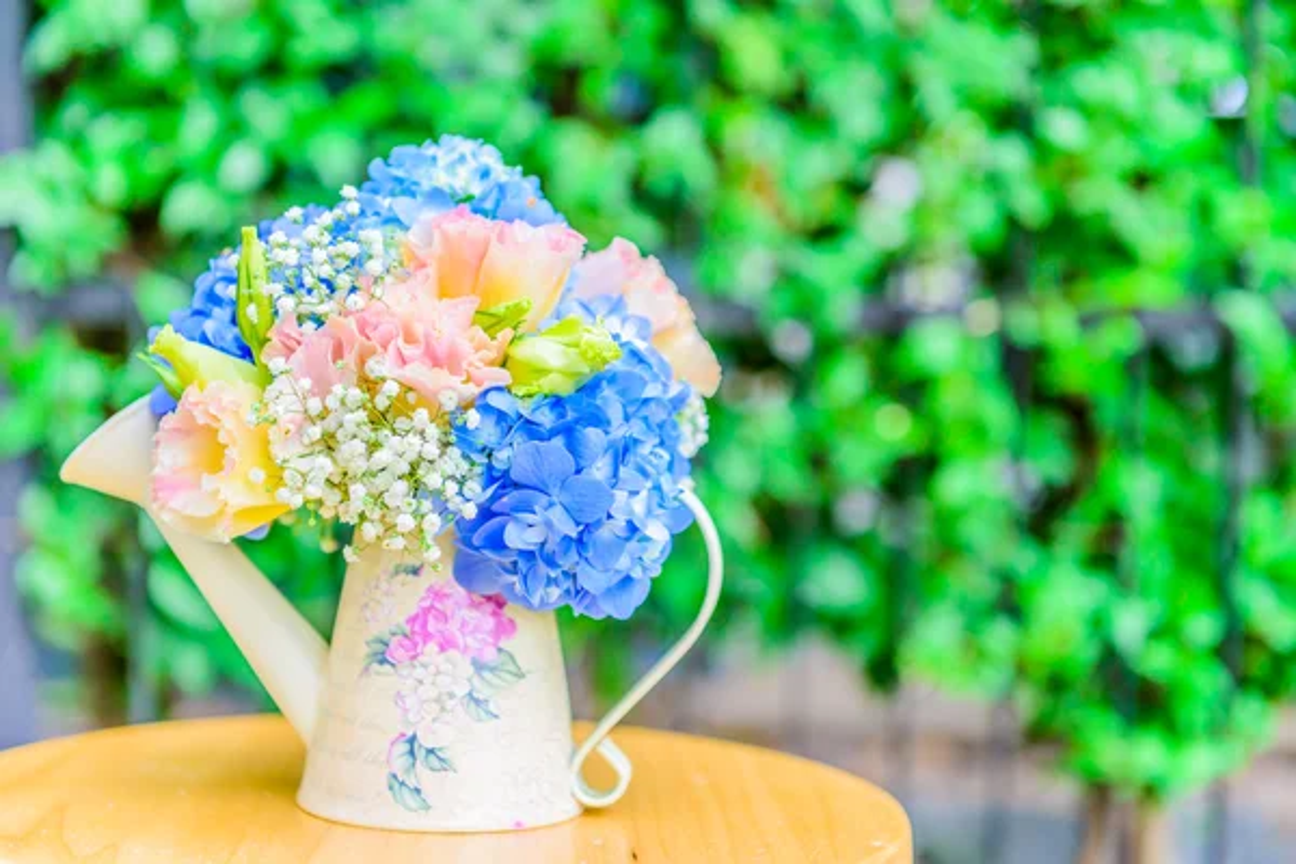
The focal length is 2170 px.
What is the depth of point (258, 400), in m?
0.935
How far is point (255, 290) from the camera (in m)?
0.947
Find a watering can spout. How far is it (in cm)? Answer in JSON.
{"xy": [214, 571], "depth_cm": 100.3}
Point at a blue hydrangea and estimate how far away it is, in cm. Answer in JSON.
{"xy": [577, 491], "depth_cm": 91.3}
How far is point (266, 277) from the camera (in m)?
0.951
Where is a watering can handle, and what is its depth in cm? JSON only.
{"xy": [651, 677], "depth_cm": 100.5}
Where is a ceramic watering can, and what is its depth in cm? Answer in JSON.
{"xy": [405, 672], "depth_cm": 96.4}
